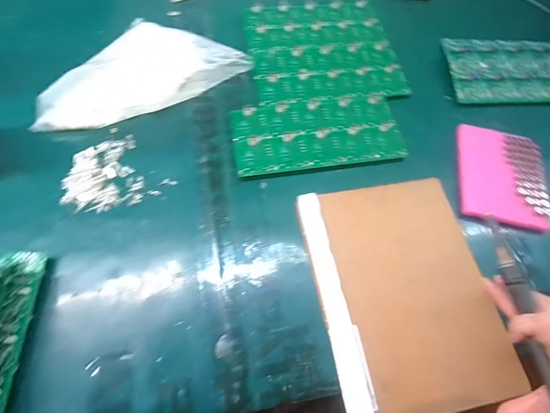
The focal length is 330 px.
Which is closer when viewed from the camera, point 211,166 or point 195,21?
point 211,166

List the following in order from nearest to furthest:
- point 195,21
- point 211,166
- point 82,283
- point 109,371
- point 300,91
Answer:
point 109,371
point 82,283
point 211,166
point 300,91
point 195,21

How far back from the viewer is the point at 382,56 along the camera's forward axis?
1.677ft

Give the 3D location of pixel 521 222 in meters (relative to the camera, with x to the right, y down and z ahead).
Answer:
(0.312, 0.020, 0.398)

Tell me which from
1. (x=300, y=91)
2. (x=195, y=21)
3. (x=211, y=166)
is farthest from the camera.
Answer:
(x=195, y=21)

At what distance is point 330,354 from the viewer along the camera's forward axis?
0.328 meters

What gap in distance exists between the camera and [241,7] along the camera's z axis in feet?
1.824

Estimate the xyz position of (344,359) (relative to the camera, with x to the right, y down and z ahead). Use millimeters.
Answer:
(71, 156, 324)

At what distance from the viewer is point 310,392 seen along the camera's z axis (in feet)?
1.042

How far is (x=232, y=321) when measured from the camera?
1.121ft

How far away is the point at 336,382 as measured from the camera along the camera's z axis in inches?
12.54

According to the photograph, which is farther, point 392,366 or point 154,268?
point 154,268

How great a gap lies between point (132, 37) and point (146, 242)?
29.4 cm

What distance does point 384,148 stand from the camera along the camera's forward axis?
440mm

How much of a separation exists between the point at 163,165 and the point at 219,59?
0.554ft

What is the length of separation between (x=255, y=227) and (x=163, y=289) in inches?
4.81

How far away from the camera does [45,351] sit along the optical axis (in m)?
0.321

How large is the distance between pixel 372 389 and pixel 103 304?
0.288 metres

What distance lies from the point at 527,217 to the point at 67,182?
0.569 metres

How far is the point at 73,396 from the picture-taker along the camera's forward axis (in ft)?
1.009

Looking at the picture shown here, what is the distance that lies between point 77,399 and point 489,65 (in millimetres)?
664

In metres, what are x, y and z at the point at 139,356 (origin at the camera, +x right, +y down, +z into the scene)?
(-0.135, 0.150, 0.327)
